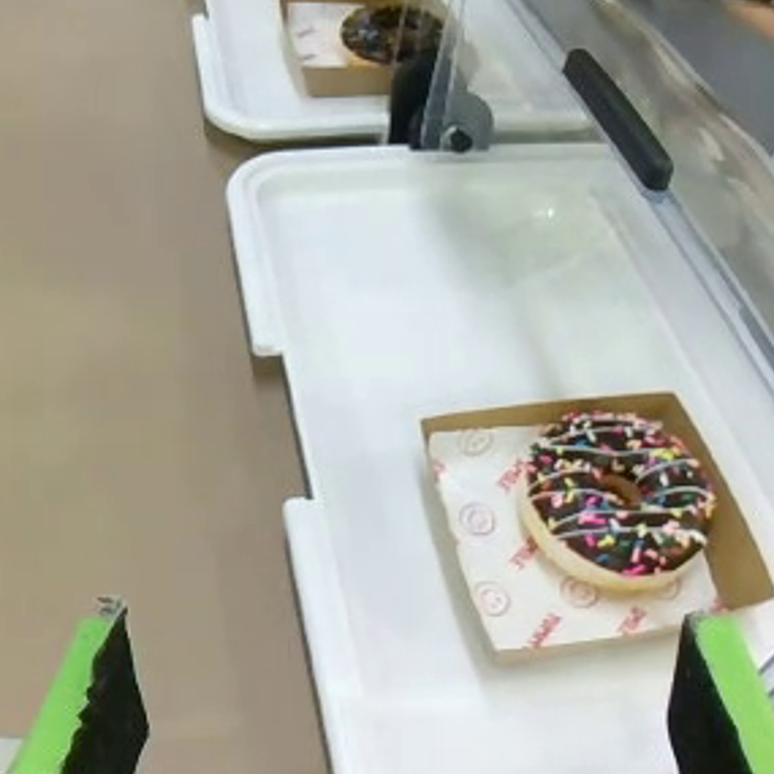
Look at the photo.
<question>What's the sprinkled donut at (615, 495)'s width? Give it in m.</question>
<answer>Roughly 0.091 m.</answer>
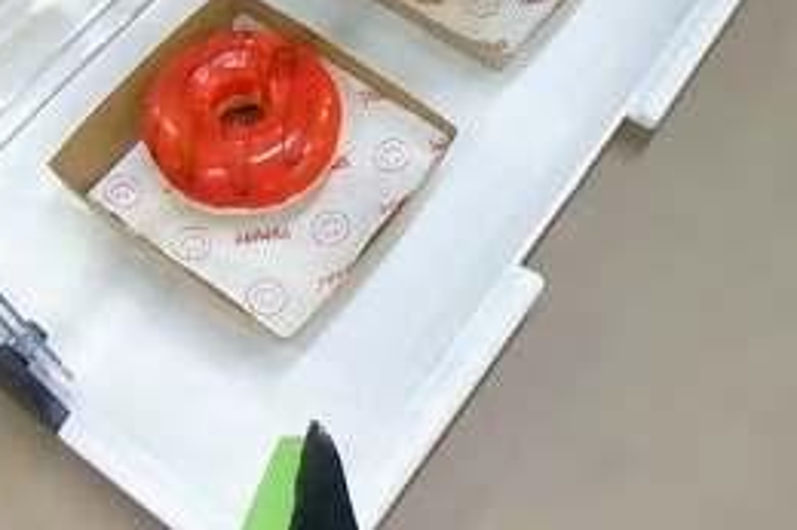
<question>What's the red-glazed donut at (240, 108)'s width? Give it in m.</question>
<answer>Roughly 0.090 m.</answer>
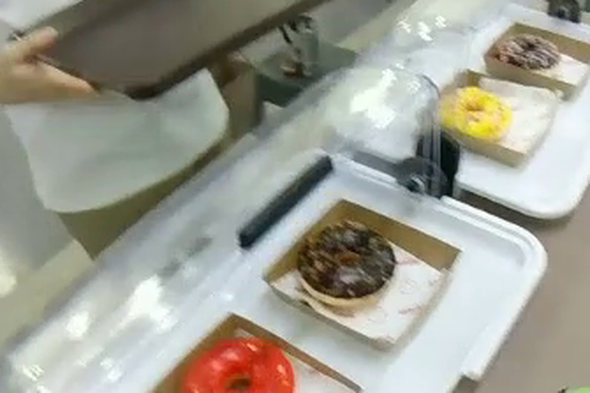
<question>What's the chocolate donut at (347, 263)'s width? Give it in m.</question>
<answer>Roughly 0.084 m.</answer>
